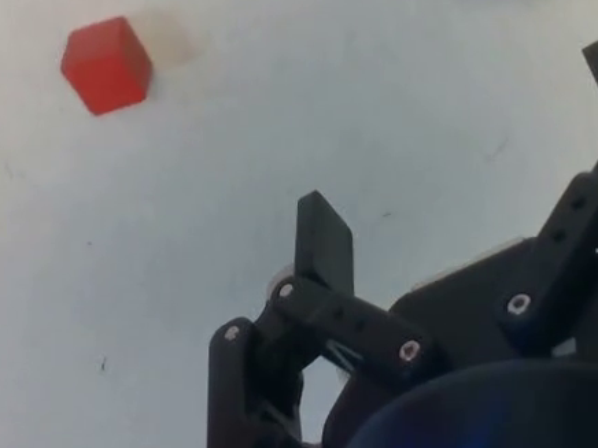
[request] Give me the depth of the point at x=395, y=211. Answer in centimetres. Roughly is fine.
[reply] 48 centimetres.
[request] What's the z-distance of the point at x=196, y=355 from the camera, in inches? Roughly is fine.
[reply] 22 inches.
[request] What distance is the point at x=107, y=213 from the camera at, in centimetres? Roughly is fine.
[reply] 48 centimetres.
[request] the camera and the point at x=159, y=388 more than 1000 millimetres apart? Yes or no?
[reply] No.
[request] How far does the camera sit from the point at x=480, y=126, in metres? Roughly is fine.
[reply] 0.44 metres.
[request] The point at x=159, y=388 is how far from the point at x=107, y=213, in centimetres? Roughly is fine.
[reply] 17 centimetres.
